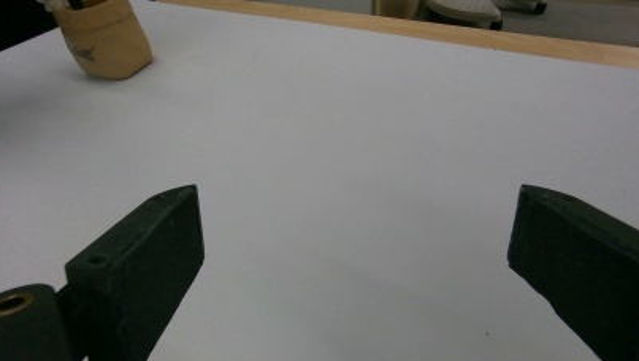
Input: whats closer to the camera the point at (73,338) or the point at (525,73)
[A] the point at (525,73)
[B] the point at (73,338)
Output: B
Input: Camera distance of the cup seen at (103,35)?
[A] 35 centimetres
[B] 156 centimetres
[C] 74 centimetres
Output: A
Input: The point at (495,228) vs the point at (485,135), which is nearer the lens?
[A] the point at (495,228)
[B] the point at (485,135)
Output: A
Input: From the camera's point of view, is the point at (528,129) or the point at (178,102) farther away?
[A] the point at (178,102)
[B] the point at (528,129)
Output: A
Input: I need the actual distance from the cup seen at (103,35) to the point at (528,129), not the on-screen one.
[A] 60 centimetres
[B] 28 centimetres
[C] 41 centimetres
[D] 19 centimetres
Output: C
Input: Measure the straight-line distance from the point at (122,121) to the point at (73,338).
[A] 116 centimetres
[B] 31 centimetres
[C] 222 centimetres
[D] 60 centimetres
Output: B
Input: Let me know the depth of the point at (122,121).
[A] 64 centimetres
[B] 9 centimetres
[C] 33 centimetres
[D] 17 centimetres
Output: C
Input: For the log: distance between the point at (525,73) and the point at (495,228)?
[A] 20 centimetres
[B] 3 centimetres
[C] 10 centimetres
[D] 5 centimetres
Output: A
